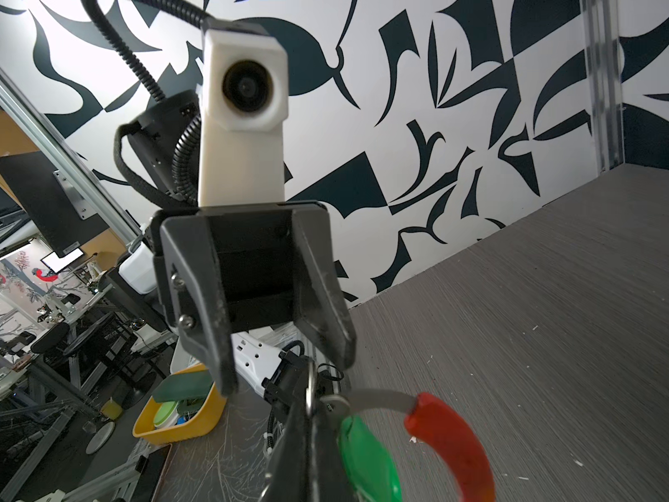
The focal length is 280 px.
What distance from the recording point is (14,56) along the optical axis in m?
0.471

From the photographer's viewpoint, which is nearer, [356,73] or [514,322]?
[514,322]

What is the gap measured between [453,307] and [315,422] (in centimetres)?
54.3

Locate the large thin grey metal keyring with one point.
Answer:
(381, 398)

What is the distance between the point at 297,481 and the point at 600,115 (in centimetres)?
88.0

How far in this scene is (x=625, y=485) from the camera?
30.5cm

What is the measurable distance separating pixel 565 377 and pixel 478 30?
1.898 feet

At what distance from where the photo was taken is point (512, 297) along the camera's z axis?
526 millimetres

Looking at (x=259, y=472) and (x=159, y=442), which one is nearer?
(x=259, y=472)

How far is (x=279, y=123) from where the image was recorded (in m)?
0.138

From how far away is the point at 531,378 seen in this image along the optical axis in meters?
0.414

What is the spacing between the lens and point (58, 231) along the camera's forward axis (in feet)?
1.866

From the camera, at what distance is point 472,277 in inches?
23.85

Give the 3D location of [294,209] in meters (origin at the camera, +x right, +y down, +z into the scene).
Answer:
(-0.023, -0.021, 0.153)

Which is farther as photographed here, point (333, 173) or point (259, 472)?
point (333, 173)

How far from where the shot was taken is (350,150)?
0.627m

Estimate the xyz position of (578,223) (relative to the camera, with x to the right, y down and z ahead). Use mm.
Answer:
(464, -50, 591)

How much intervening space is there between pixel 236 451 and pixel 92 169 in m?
0.629
